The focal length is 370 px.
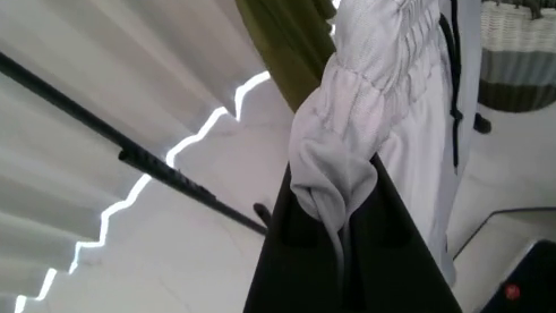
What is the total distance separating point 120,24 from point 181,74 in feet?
0.967

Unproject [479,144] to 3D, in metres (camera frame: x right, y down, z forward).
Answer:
(0.633, -0.037, 1.116)

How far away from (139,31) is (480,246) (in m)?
1.174

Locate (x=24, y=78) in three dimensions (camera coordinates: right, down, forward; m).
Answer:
(-0.328, -0.101, 0.484)

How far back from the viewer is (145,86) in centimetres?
136.3

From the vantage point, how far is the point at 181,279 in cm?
135.9

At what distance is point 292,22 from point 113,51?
793mm

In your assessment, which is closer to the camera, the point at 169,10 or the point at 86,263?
the point at 169,10

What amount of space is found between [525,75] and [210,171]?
114.8 centimetres

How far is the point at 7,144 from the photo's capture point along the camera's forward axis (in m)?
1.209

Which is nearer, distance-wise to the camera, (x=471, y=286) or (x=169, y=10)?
(x=471, y=286)

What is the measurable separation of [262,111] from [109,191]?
2.363 feet

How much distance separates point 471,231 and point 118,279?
1285 mm

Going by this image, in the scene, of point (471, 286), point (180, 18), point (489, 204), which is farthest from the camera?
point (180, 18)

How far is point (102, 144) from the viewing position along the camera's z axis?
1385 mm

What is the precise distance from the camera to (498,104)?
1.106 metres

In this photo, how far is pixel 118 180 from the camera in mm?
1565

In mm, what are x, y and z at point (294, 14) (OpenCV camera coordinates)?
(31, -257, 654)

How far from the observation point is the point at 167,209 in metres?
1.531

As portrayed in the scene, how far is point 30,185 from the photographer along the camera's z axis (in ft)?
4.425

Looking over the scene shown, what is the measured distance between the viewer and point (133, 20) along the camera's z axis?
1.175 m

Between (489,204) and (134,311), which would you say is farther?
(134,311)

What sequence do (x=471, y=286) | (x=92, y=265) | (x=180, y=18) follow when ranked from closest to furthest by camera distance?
(x=471, y=286) → (x=180, y=18) → (x=92, y=265)
